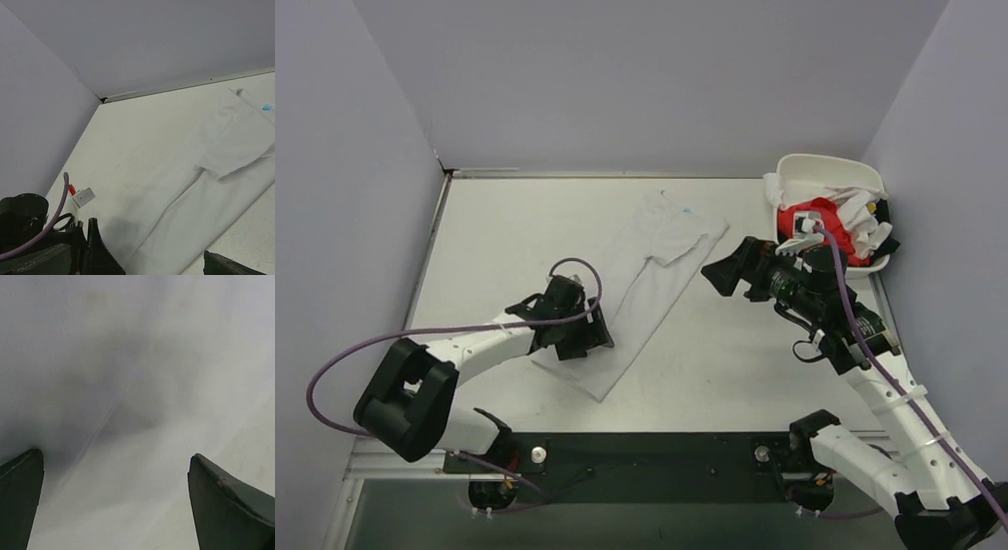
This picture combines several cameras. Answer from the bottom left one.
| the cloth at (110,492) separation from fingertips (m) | 0.043 |
